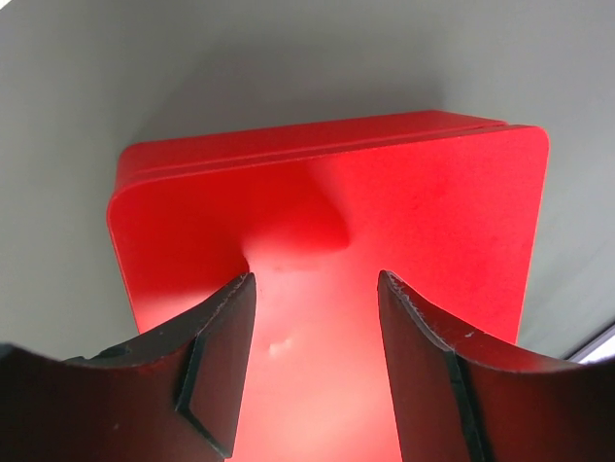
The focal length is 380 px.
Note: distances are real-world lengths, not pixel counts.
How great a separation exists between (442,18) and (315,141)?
4.87 inches

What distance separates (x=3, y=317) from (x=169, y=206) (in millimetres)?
127

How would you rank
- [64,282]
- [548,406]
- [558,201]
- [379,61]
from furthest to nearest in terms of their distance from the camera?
[558,201] > [379,61] > [64,282] > [548,406]

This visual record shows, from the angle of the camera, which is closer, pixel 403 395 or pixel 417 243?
pixel 403 395

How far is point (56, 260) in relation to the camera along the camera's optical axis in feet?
0.608

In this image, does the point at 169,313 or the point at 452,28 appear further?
the point at 452,28

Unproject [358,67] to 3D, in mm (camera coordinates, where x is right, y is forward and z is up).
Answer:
(28, 209, 90)

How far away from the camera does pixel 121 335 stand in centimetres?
21.4

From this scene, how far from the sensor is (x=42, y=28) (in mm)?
152

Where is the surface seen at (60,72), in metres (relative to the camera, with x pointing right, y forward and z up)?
(-0.104, 0.159, 0.067)

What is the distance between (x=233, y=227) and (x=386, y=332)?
0.066m

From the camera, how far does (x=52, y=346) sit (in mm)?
201

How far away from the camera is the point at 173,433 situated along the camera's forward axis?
0.226 feet

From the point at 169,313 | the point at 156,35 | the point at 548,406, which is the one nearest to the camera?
the point at 548,406

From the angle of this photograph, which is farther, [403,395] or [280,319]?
[280,319]

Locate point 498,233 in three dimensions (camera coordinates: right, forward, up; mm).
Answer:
(95, 187, -1)

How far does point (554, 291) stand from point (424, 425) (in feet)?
1.204

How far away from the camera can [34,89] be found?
15.8 cm

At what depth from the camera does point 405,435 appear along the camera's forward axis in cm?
10.2

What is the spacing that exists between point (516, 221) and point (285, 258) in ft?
0.393

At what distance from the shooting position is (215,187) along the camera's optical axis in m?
0.133

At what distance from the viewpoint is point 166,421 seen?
6.5 cm

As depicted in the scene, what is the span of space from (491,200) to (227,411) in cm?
14.6
